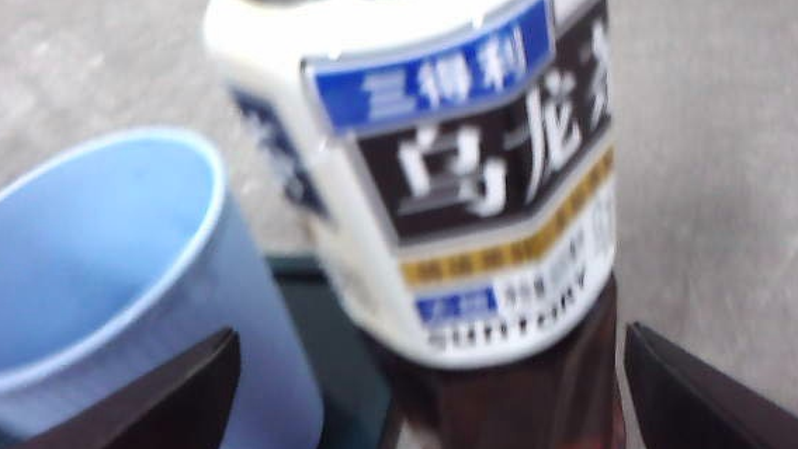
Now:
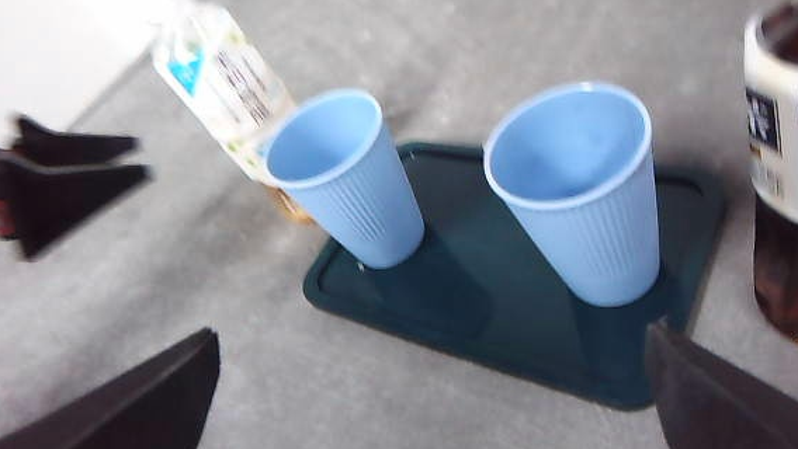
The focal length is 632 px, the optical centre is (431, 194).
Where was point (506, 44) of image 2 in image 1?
[156, 101]
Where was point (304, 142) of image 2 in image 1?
out of view
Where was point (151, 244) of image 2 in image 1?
out of view
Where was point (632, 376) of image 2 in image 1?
out of view
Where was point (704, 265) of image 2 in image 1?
[370, 405]
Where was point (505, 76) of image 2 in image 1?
hidden
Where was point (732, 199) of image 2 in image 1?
hidden
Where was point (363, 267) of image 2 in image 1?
out of view
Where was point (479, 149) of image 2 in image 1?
hidden
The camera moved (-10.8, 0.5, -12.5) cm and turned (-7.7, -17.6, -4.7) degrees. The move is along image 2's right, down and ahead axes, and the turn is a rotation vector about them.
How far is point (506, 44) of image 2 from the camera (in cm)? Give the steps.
Match in image 1: (156, 101)
Lens distortion: small
Corrected for the turn = (156, 101) rotated by (7.7, 17.6, 4.7) degrees = (372, 9)
Shift in x = 372 - 506 = -134 px
Pixels from centre = 372 - 431 = -59 px
Depth = (focal length * move right - pixels from centre * move ahead) / shift = (632 * (-10.8) - (-59) * (-12.5)) / (-134) = (-6825.6 - 737.5) / (-134) = -7563.1 / (-134) = 56.4 cm
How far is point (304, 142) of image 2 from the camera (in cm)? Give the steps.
Match in image 1: out of view, so can't triangulate
Depth by eye ~ 42.5 cm
